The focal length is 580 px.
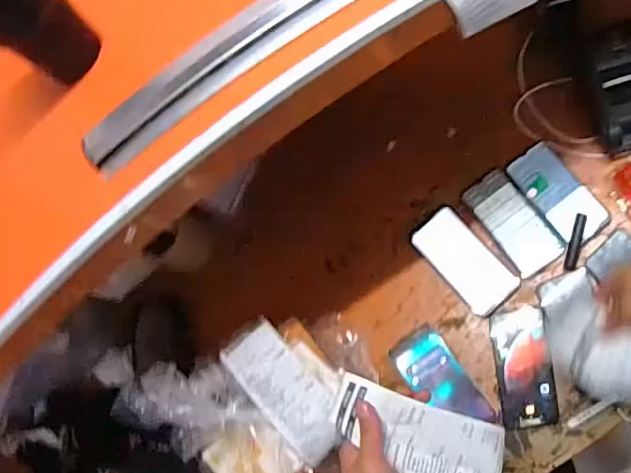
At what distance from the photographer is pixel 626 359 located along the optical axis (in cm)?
54.7

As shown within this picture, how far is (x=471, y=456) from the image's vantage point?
51.4 cm

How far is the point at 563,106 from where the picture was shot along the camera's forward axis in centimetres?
78.1

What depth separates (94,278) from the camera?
1.741 ft

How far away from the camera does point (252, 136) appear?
0.481 meters

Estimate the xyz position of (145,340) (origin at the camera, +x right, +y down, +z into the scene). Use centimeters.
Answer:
(-28.2, 16.2, 90.2)

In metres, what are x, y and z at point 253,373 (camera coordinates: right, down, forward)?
(-0.083, 0.170, 0.717)

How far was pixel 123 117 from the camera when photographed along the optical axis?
0.494 metres

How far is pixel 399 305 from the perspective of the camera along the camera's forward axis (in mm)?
794

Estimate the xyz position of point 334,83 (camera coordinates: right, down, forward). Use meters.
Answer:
(0.013, -0.127, 0.475)

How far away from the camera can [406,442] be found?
1.675ft

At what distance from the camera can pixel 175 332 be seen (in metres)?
0.906
